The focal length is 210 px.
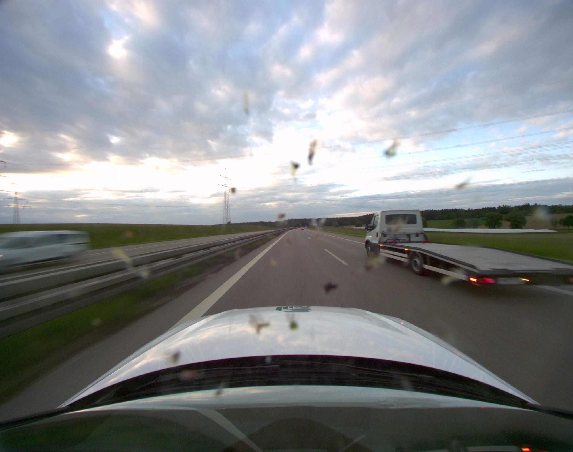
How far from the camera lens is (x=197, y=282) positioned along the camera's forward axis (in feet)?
19.4

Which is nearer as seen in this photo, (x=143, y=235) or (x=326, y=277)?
(x=326, y=277)

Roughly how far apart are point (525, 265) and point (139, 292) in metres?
7.78

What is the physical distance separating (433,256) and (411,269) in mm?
1567

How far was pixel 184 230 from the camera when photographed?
48010 mm

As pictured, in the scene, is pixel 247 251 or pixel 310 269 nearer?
pixel 310 269

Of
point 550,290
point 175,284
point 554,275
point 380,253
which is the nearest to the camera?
point 550,290

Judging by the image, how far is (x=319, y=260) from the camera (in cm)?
948

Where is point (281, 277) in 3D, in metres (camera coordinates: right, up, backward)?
(-0.26, -1.55, -6.31)

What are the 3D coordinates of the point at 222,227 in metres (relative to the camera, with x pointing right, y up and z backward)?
(-24.20, -1.02, -75.83)

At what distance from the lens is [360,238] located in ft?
81.8

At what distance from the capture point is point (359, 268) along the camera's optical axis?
748 cm

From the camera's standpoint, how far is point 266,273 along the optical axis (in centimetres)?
696

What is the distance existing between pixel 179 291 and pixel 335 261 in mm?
6024

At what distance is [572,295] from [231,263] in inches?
349

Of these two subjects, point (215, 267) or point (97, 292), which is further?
point (215, 267)

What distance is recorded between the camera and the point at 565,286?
324cm

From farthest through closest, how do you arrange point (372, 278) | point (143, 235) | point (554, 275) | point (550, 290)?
point (143, 235) → point (372, 278) → point (554, 275) → point (550, 290)

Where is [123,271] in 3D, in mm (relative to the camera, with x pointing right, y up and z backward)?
(-3421, -944, -4404)

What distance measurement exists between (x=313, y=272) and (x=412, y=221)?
4.33 m

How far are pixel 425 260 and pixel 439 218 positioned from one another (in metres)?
3.15

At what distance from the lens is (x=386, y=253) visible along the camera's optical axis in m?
8.64

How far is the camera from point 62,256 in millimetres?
11176
